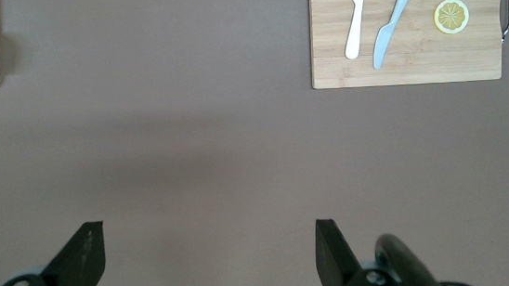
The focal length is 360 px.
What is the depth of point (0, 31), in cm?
63.7
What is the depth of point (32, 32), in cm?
63.6
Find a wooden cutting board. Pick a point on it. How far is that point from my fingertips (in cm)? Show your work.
Where the fingertips would meet: at (209, 226), depth ≈ 16.4 cm
Wooden cutting board: at (424, 54), depth ≈ 62.8 cm
Forward = object depth - fingertip depth = 62.8 - 16.4 = 46.4 cm
Right of the fingertips ≈ 34.6 cm
Down from the fingertips ≈ -13.2 cm
Total distance = sqrt(forward^2 + right^2 + down^2) = sqrt(46.4^2 + 34.6^2 + (-13.2)^2) = 59.4 cm
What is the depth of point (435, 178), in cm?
66.0
